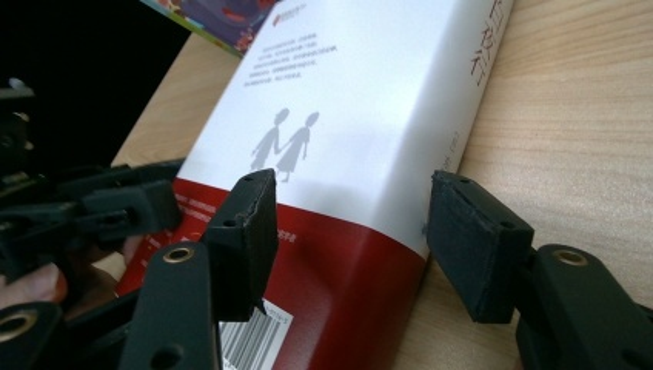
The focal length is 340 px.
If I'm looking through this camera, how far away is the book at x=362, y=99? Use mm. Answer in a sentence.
Along the camera's viewing axis, the book at x=362, y=99 is 119 millimetres out.

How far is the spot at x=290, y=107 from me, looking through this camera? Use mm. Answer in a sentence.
Along the camera's viewing axis, the spot at x=290, y=107 is 158 millimetres out.

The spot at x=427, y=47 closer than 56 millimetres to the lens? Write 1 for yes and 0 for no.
0

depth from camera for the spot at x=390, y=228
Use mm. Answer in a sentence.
The image puts the spot at x=390, y=228 at a depth of 92 millimetres.

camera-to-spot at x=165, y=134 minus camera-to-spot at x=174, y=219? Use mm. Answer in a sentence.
Subtracting the depth of the spot at x=174, y=219 from that of the spot at x=165, y=134 gives 197 millimetres.

